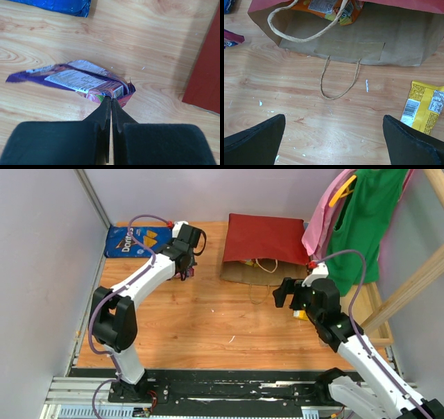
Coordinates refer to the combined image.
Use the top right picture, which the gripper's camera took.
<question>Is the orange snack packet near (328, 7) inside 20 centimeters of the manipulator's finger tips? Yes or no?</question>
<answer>No</answer>
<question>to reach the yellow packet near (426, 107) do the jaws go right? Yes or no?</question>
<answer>Yes</answer>
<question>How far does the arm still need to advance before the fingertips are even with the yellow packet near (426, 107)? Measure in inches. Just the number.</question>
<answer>3.2</answer>
